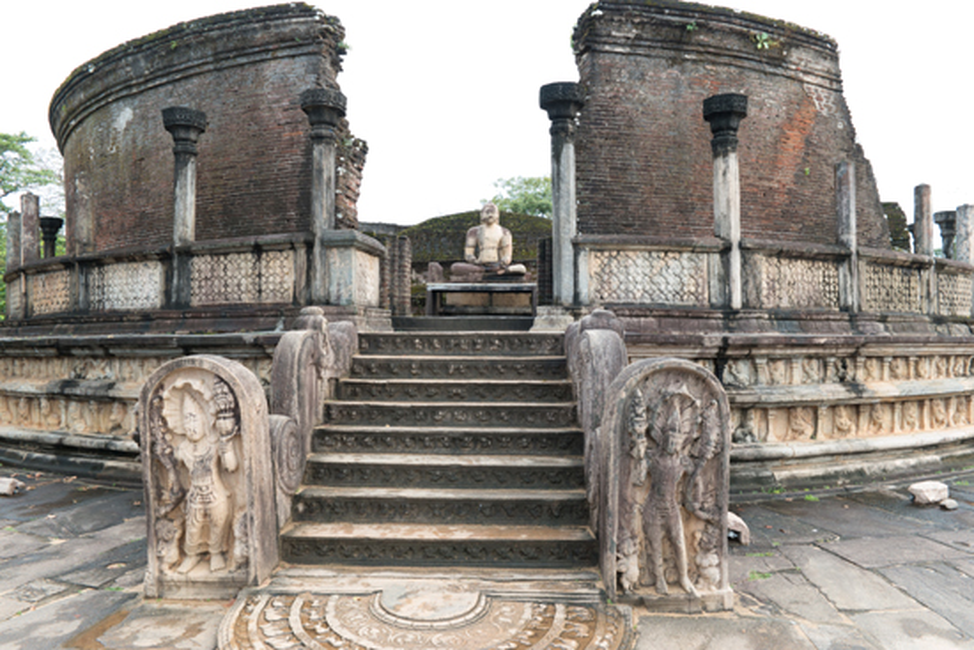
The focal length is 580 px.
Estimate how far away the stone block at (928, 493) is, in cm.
506.8
